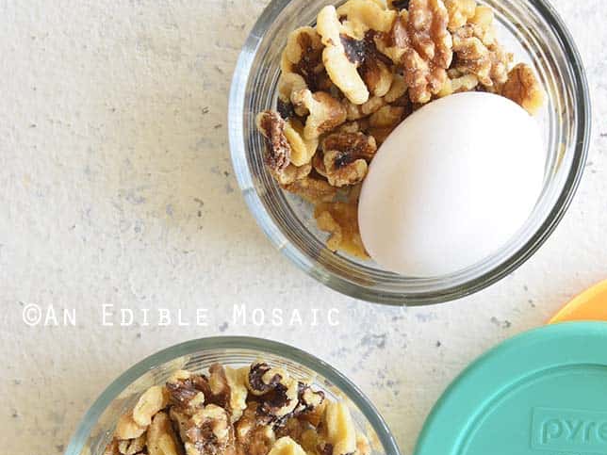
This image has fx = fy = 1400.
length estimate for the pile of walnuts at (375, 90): 7 cm
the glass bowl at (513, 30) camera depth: 40 cm
